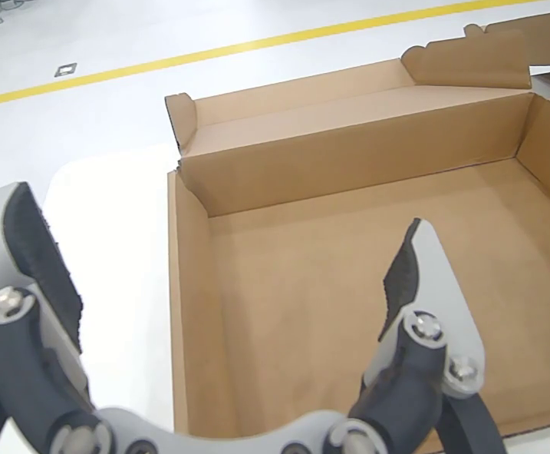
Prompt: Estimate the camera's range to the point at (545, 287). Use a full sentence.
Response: The estimated depth of the point at (545, 287) from the camera is 29.0 centimeters.

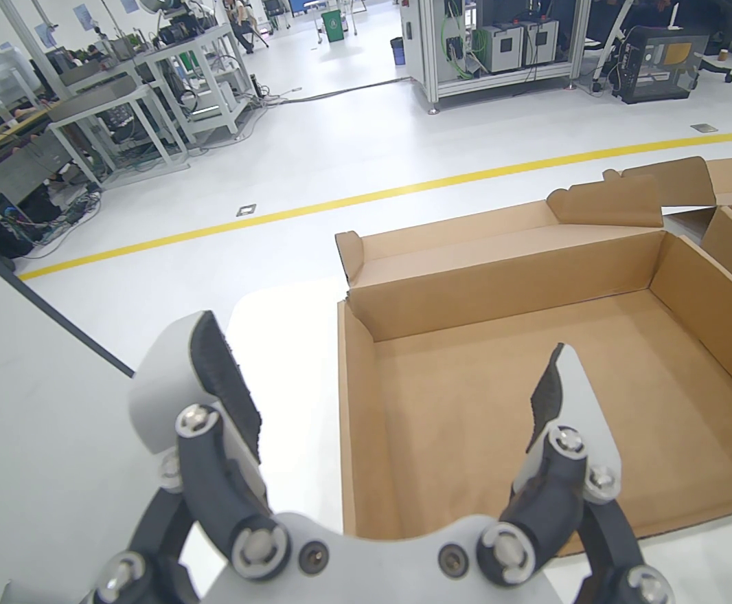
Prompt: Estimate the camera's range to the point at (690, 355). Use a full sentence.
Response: The estimated depth of the point at (690, 355) from the camera is 25.9 centimeters.

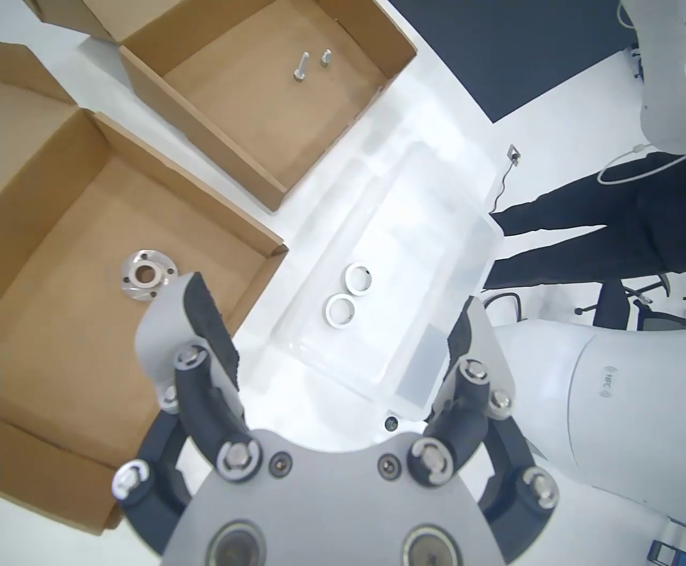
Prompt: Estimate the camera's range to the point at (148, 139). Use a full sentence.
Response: The estimated depth of the point at (148, 139) from the camera is 28.4 centimeters.

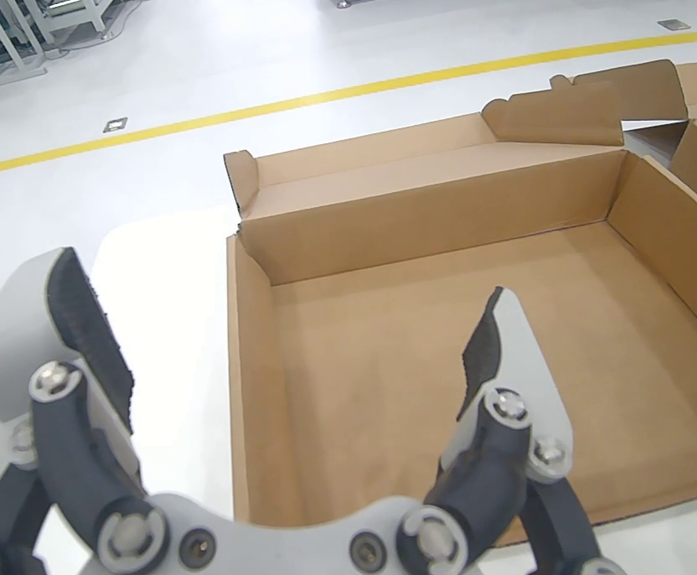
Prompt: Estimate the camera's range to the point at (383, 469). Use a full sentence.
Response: The estimated depth of the point at (383, 469) from the camera is 25.4 centimeters.

